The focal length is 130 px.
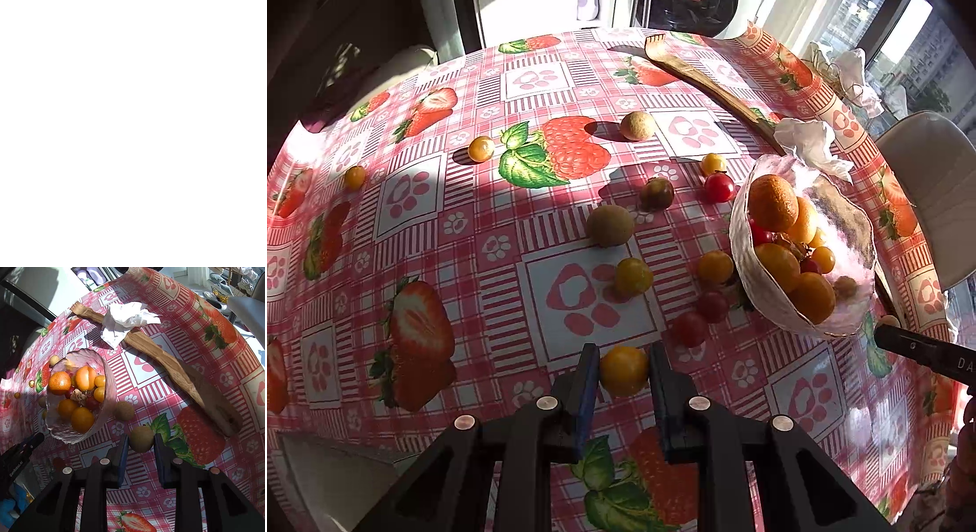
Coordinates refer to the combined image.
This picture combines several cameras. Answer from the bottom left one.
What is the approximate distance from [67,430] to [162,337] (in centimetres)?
20.1

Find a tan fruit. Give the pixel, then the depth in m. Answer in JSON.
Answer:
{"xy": [124, 410], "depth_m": 0.159}

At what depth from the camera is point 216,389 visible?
124 millimetres

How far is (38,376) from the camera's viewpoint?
0.947ft

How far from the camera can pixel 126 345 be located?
7.57 inches

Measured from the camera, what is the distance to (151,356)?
0.166m

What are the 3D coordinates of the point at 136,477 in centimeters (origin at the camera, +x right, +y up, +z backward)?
(0.4, -10.3, -14.4)

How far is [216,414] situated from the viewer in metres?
0.119

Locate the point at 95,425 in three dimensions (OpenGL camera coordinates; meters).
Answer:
(-0.041, -0.028, -0.130)

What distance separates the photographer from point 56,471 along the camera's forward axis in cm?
19.8

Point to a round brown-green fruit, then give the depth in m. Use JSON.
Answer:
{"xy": [141, 441], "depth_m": 0.111}

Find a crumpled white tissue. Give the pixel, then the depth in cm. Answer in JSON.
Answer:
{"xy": [127, 321], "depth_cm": 16.2}

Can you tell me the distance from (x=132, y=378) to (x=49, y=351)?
0.966 ft

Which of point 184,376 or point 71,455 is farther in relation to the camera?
point 71,455

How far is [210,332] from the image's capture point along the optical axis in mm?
132

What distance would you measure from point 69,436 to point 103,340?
0.174 metres

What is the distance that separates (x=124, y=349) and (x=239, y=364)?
0.170 m

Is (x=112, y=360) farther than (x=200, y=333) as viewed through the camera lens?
Yes

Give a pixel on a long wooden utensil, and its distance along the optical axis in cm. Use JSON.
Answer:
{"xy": [164, 358], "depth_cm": 15.5}

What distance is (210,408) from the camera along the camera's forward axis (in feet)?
0.403

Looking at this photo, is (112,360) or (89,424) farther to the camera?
(112,360)
